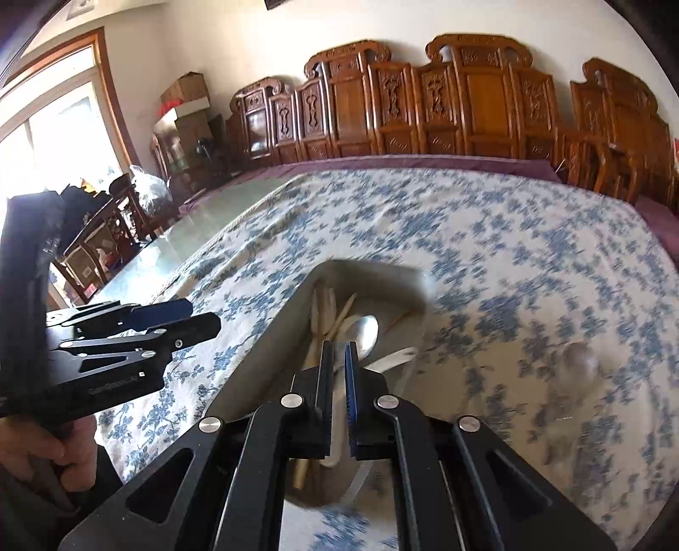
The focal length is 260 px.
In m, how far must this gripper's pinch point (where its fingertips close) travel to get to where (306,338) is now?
0.135

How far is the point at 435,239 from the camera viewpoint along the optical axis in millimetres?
344

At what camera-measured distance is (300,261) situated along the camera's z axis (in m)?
0.378

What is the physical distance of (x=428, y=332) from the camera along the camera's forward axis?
0.235m

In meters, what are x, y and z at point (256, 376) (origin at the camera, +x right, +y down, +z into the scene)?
(-0.068, 0.075, 0.201)

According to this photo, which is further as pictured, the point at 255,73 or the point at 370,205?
the point at 255,73

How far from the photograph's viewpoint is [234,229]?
54.4 cm

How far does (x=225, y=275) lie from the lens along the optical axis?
398 mm

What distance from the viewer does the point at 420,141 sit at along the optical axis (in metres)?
1.067

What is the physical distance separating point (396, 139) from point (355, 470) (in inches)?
52.05

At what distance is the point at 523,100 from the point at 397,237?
3.597 ft

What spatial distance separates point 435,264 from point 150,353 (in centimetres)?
30.1

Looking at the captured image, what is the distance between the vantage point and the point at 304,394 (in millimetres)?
85

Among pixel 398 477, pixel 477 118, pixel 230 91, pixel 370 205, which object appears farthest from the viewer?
pixel 230 91

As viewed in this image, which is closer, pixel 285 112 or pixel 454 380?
pixel 454 380

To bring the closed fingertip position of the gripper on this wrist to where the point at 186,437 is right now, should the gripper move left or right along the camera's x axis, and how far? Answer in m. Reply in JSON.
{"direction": "left", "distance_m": 0.045}

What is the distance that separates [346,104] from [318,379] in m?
1.449

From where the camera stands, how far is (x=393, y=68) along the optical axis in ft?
3.036

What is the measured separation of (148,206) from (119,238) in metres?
0.666

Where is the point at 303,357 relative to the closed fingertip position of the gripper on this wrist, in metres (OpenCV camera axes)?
(-0.034, 0.032, 0.114)

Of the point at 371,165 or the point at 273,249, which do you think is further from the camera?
the point at 371,165

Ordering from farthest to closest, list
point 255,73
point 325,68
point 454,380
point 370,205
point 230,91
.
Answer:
point 230,91
point 255,73
point 325,68
point 370,205
point 454,380

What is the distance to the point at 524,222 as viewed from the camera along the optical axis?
334 millimetres

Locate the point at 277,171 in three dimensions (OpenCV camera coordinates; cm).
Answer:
(-35.5, -67.3, 139.3)

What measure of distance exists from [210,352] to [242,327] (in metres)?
0.051

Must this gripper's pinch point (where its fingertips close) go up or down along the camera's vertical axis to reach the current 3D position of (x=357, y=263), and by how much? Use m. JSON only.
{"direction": "up", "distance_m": 0.059}

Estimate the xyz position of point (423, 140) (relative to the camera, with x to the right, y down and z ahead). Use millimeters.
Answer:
(406, -693, 1057)
